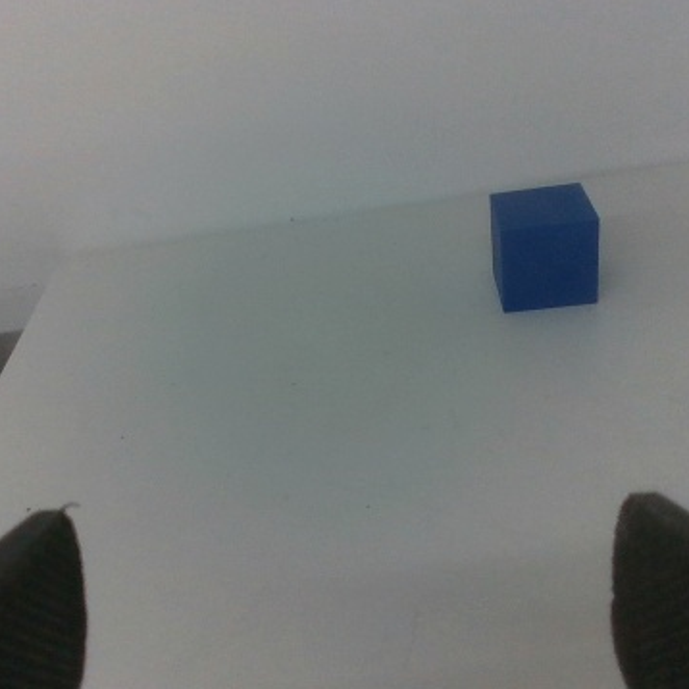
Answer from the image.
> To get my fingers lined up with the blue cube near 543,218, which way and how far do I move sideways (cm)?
Right by 11.1 cm
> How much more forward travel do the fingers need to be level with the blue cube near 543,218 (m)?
0.338 m
